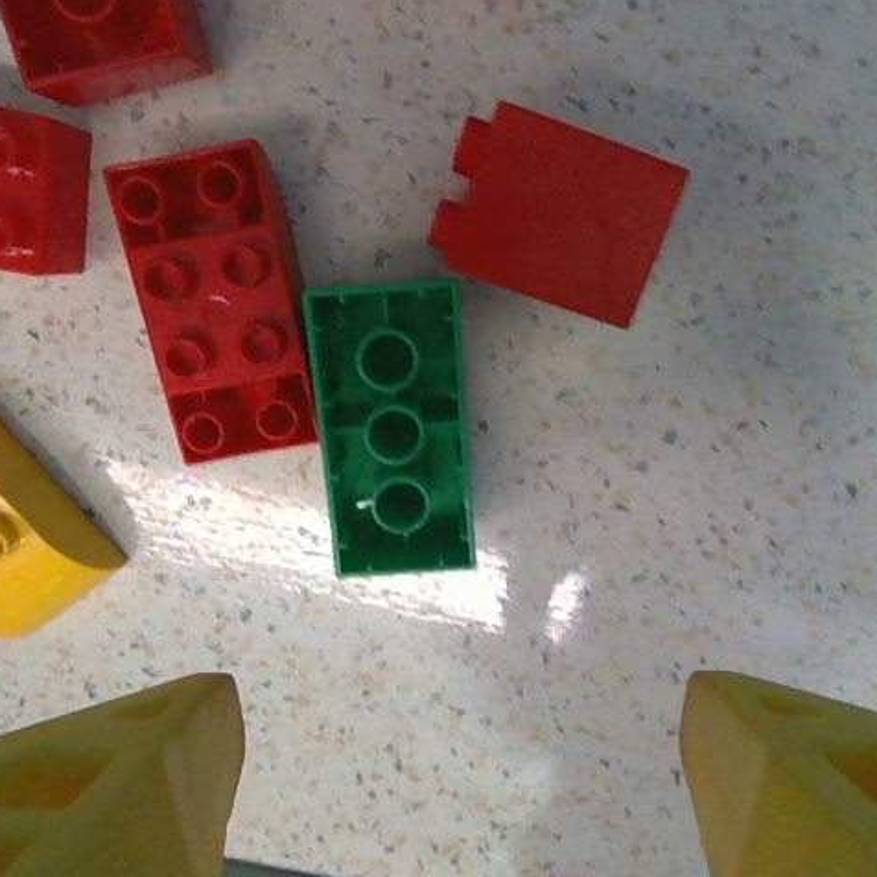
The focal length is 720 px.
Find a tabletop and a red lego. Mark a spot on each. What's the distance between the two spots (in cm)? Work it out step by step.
Tabletop: at (815, 456), depth ≈ 18.1 cm
Red lego: at (207, 297), depth ≈ 14.9 cm
Difference in the image plane ≈ 14.6 cm
Depth difference = 18.1 − 14.9 = 3.2 cm
Distance = √(difference in the image plane² + depth difference²) = √(14.6² + 3.2²) = 14.9 cm
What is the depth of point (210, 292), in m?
0.149
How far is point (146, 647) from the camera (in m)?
0.190
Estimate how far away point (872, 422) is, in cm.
17.9
